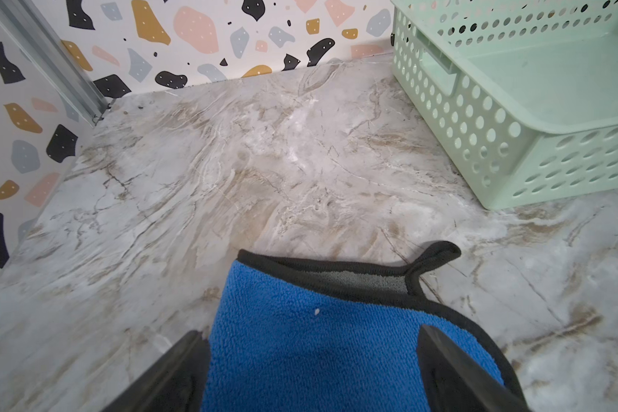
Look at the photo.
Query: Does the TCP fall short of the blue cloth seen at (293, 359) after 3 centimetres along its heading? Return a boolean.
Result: false
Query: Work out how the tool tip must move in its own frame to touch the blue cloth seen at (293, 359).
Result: left 1.0 centimetres, then down 3.9 centimetres, then forward 1.6 centimetres
